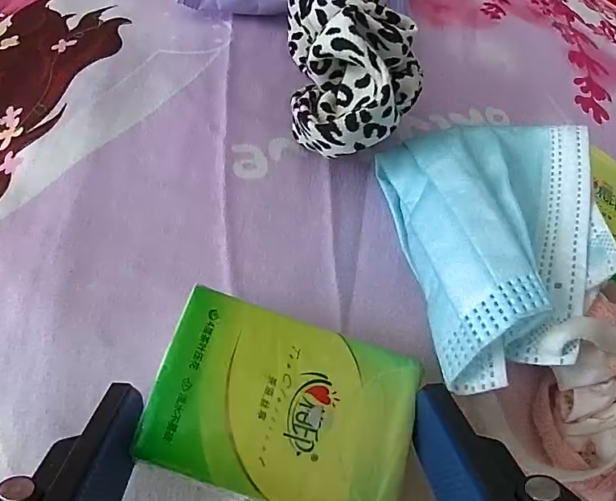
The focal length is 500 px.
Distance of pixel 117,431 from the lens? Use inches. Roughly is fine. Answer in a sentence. The camera is 4 in from pixel 117,431.
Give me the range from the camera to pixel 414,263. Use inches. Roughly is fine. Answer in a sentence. The camera is 6 in from pixel 414,263.
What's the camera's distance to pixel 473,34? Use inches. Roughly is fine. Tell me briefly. 9 in or so.
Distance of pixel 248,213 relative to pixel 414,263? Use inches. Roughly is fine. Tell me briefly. approx 2 in
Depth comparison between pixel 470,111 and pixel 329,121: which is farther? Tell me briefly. Probably pixel 470,111.
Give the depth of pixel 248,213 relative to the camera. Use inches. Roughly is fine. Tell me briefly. Roughly 6 in.
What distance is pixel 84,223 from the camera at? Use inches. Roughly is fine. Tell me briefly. Approximately 6 in.
